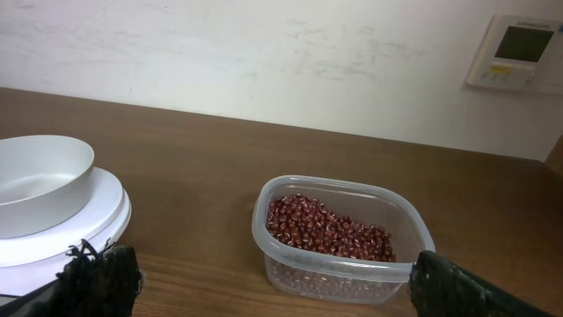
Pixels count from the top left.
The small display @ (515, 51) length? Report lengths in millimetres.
approximately 79 mm
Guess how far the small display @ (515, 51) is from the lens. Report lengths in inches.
approximately 20.4 in
